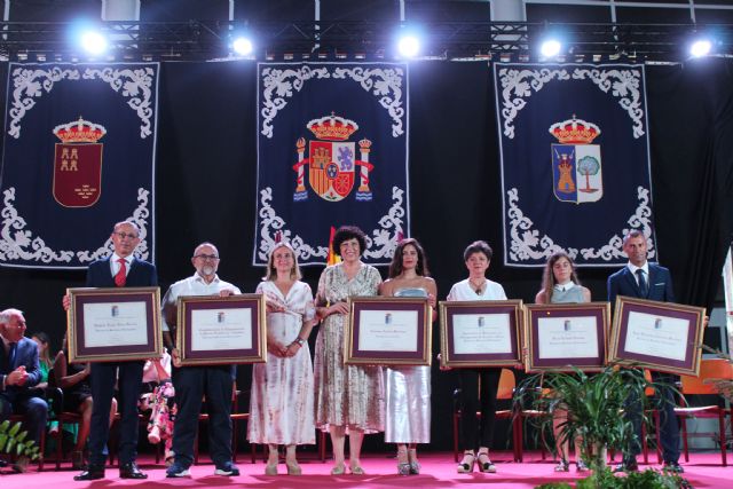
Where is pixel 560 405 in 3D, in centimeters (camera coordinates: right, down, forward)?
(97, 81, 447)

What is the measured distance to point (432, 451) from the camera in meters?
8.98

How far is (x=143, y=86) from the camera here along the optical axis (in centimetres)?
921

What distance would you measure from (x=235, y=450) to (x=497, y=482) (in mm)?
3388

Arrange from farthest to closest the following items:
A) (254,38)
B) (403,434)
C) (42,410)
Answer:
(254,38)
(42,410)
(403,434)

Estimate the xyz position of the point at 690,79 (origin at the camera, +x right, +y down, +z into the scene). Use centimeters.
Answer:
(347, -177, 955)

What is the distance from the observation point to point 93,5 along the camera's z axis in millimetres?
10172

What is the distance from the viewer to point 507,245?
9039 millimetres

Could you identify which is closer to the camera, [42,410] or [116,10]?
[42,410]

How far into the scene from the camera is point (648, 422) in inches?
177

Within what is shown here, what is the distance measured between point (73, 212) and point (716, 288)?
21.6 feet

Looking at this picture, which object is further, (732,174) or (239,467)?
(732,174)

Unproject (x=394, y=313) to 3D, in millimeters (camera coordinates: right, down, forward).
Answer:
(186, 455, 5902)

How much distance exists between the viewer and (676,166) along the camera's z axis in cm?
945

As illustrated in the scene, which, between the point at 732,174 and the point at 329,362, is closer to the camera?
the point at 329,362

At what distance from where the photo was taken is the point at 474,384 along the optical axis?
20.0 feet

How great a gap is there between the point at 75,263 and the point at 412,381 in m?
4.27

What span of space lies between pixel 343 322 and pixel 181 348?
1094 millimetres

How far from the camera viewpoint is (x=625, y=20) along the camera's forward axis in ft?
34.4

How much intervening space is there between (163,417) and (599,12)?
22.6 feet

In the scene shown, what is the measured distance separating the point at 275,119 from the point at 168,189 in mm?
1316

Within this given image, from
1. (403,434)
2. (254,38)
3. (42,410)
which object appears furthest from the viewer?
(254,38)

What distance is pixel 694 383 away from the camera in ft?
26.5
